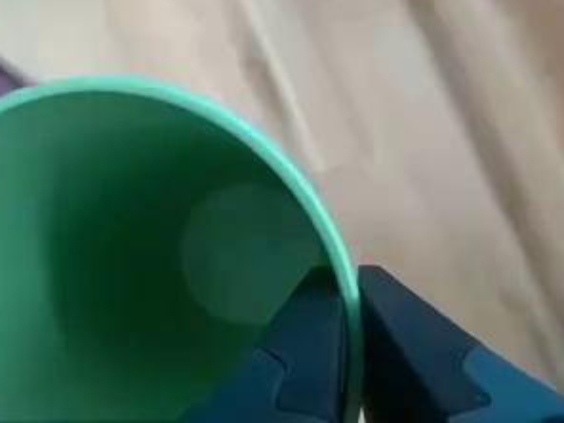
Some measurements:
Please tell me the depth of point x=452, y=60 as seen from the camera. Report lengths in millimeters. ~347 millimeters.
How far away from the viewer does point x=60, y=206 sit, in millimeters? ~131 millimeters.
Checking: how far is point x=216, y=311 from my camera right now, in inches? ~6.6 inches.
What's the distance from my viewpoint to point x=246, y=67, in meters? ~0.379 meters.
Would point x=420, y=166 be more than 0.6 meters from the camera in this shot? No.
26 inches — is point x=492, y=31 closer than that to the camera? Yes.
